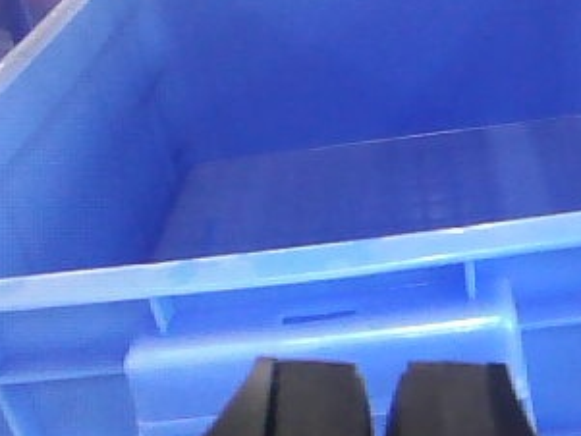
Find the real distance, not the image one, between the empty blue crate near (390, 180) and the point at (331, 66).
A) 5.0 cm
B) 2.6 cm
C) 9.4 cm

C) 9.4 cm

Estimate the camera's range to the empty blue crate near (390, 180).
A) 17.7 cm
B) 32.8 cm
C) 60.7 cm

C) 60.7 cm

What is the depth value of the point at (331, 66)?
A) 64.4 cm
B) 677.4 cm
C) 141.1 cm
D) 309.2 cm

A) 64.4 cm

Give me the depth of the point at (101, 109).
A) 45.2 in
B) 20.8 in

B) 20.8 in

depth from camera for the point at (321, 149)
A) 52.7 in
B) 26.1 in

B) 26.1 in

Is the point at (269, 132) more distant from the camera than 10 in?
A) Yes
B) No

A) Yes

